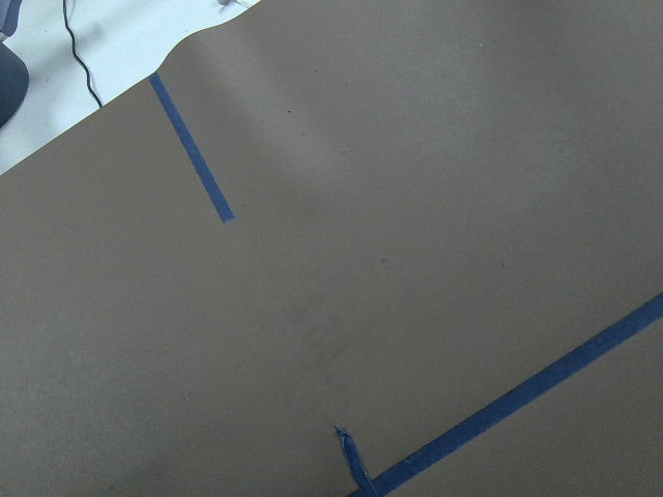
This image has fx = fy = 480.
depth from camera for pixel x=353, y=202
Measure in meters.
0.338
Is it the case that pixel x=657, y=78 is closer to the camera than pixel x=78, y=303? True or false?
True.
So how far is pixel x=657, y=78 from pixel x=68, y=458? Measure in meters.
0.462
I want to know how far pixel x=68, y=458 is from the camera. Measure in meters.
0.321
